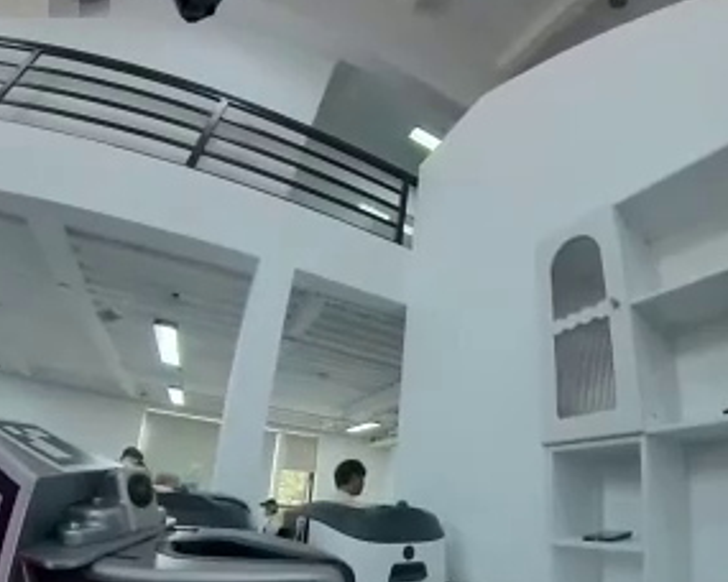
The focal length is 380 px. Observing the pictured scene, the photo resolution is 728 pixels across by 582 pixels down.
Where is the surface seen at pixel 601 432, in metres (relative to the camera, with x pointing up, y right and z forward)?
(-0.300, 0.524, 0.705)

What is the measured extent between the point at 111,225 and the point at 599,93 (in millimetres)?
2418

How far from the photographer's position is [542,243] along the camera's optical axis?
1.112m

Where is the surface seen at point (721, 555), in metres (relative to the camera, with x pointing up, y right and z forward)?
(-0.560, 0.790, 0.487)

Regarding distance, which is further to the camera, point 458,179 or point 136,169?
point 458,179

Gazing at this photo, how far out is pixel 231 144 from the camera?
269.8cm

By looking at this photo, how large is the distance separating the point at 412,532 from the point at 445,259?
149.3 centimetres

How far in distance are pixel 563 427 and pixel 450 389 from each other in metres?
0.941

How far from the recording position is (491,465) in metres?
1.307

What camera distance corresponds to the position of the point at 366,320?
297.5cm

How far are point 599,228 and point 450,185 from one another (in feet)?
5.333

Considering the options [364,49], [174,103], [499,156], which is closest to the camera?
[499,156]

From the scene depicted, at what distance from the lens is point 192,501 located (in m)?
0.922

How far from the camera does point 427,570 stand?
109.2cm

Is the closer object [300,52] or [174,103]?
[174,103]

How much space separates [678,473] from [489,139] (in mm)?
2066

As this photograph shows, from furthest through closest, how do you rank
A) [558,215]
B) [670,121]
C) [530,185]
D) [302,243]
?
[302,243], [530,185], [558,215], [670,121]

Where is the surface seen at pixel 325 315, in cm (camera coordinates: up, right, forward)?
(-17.8, -29.0, 296.7)

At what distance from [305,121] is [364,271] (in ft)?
5.522

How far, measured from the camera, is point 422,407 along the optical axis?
75.21 inches

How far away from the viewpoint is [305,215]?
2381mm

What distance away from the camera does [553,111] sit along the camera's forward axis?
172.6 centimetres
